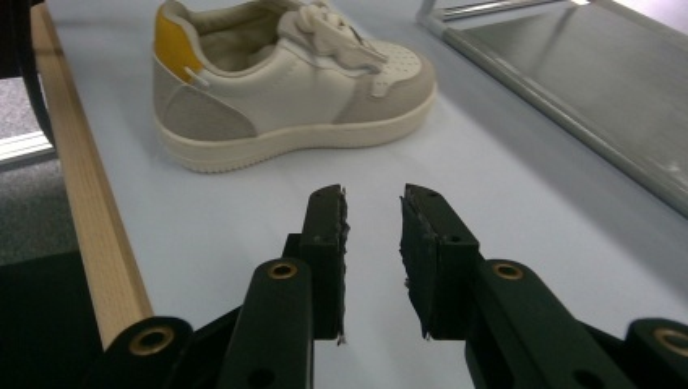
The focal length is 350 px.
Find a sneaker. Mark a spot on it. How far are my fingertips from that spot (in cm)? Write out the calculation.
Where the fingertips would meet: at (371, 221), depth: about 11.2 cm
Sneaker: at (276, 85), depth: about 15.2 cm
Forward = object depth - fingertip depth = 15.2 - 11.2 = 4.0 cm
Right of the fingertips: about -3.8 cm
Down from the fingertips: about -5.6 cm
Total distance = sqrt(forward^2 + right^2 + down^2) = sqrt(4.0^2 + (-3.8)^2 + (-5.6)^2) = 7.9 cm
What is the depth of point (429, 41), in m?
0.301
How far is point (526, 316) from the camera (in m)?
0.057
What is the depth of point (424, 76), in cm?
20.2
